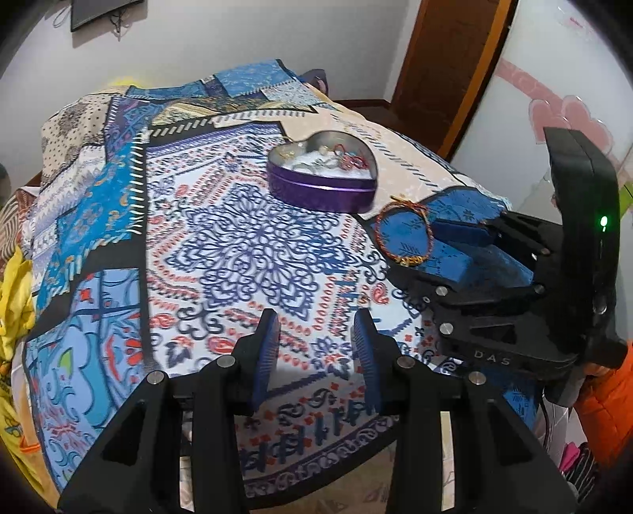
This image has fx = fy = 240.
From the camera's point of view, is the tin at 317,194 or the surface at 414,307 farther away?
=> the tin at 317,194
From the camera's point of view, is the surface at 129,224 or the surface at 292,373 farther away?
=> the surface at 129,224
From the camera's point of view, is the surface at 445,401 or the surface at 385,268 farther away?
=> the surface at 385,268
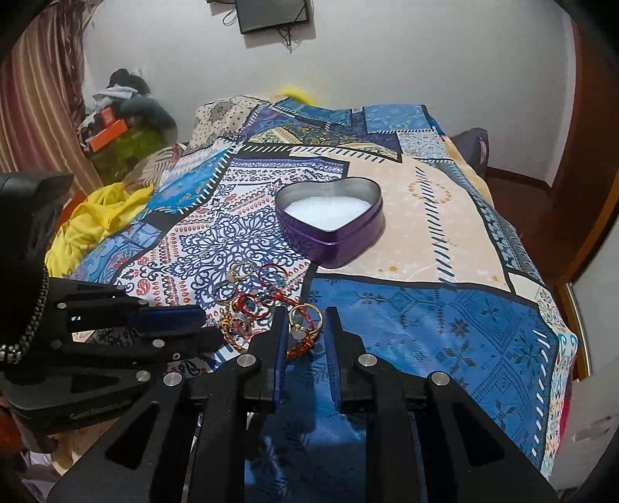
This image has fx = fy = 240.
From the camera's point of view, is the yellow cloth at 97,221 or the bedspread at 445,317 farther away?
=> the yellow cloth
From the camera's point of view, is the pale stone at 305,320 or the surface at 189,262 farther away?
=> the surface at 189,262
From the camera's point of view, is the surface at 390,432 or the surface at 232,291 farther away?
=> the surface at 232,291
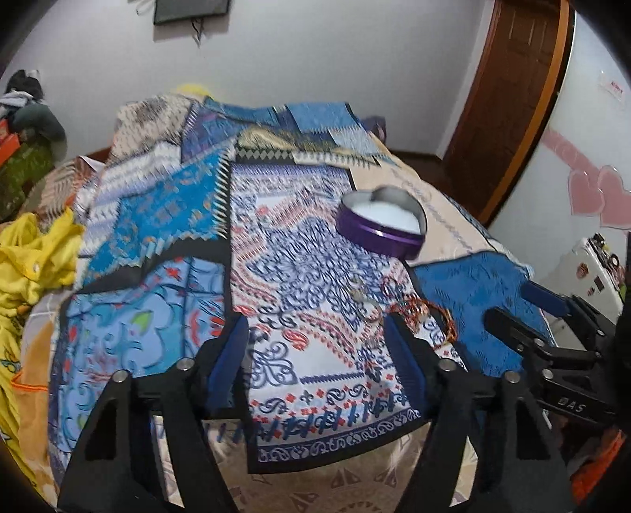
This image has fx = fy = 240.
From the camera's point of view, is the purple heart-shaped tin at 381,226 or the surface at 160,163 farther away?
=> the surface at 160,163
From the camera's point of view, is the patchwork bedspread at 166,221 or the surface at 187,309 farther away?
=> the patchwork bedspread at 166,221
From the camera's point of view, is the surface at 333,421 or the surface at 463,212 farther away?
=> the surface at 463,212
